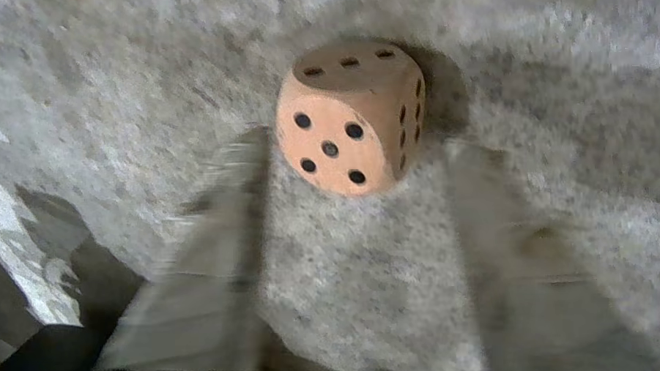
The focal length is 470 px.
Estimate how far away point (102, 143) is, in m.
0.34
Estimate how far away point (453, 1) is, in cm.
18.0
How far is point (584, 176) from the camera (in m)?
0.20
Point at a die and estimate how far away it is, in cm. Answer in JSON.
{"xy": [348, 116], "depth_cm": 17.1}
